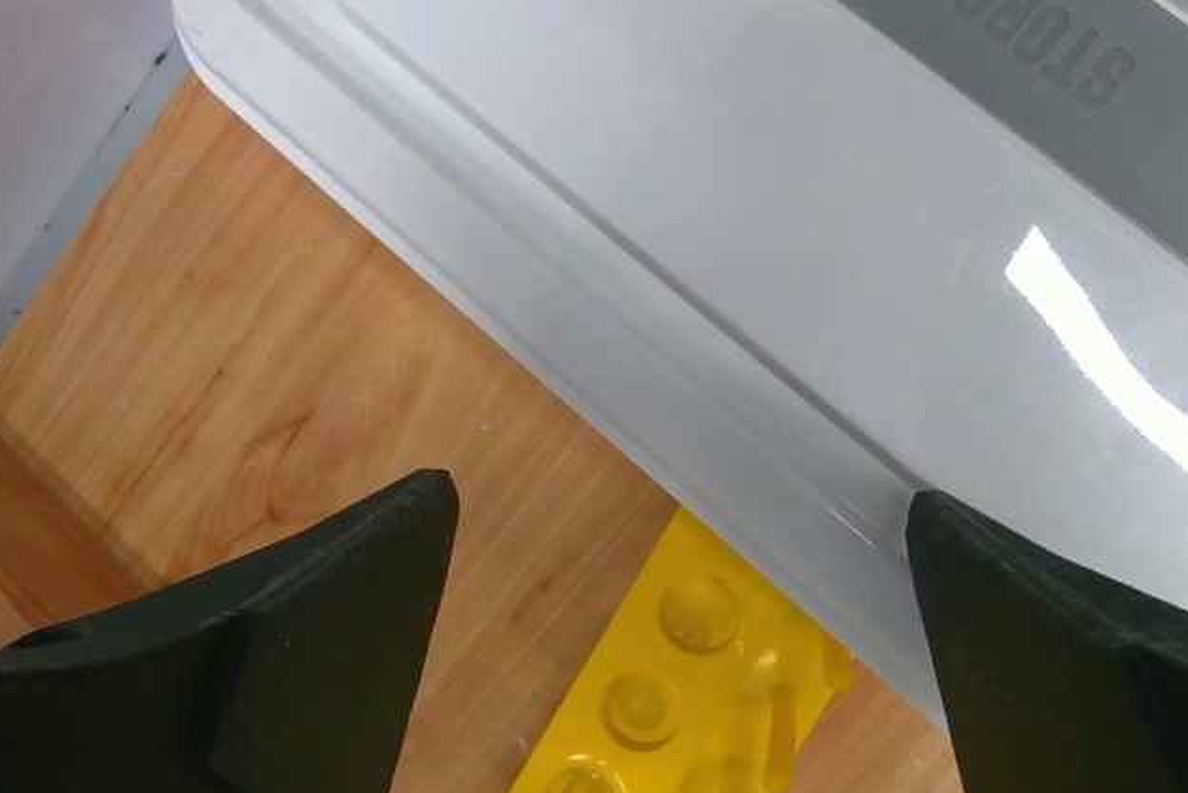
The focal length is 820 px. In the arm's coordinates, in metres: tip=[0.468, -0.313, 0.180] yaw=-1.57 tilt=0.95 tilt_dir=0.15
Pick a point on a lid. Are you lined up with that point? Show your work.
Lid: pixel (905, 211)
Where the gripper would land if lowered straight down: (682, 498)
Gap right in the image ≈ 0.040 m
Gap up in the image ≈ 0.052 m
Image right, in the arm's axes = (cos(yaw), sin(yaw)) = (cos(-1.57), sin(-1.57)) = (0.001, -1.000)
Image up, in the arm's axes = (-sin(yaw), cos(yaw)) = (1.000, 0.001)
Move = gap right · image right + gap up · image up = 0.040 · (0.001, -1.000) + 0.052 · (1.000, 0.001) = (0.052, -0.040) m
New position = tip + move = (0.468, -0.313) + (0.052, -0.040) = (0.520, -0.353) m
Length of the move = √(0.052² + (-0.040)²) = 0.066 m
Lined up (within 0.02 m)? 0.066 ≥ 0.02, so no
